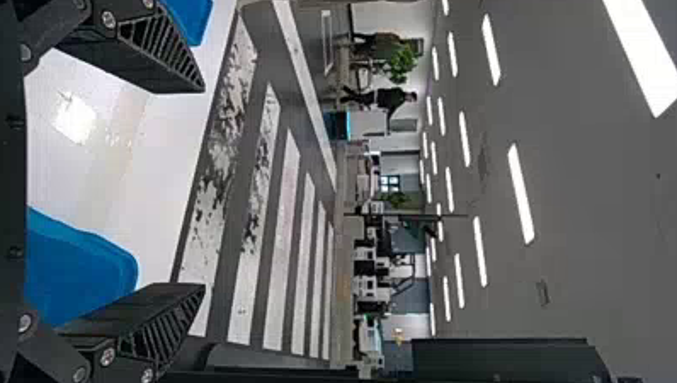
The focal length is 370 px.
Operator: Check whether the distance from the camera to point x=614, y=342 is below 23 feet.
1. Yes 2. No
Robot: 1
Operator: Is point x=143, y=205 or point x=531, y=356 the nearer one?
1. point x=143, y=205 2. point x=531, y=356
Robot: 1
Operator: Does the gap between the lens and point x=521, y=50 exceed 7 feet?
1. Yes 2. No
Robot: 1
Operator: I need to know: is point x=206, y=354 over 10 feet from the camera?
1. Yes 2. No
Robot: 2
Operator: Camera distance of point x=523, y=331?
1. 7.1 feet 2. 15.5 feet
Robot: 2
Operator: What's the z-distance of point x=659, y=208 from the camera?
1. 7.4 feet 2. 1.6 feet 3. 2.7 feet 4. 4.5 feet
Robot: 1
